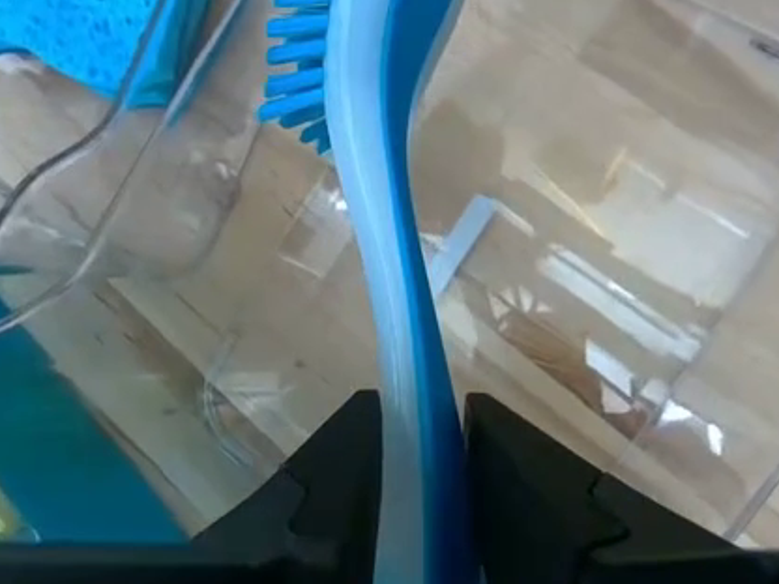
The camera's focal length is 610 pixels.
From the end effector fingertips to the blue sponge @ x=70, y=21 it is 9in.
The depth of the blue brush @ x=433, y=573 is 3in.
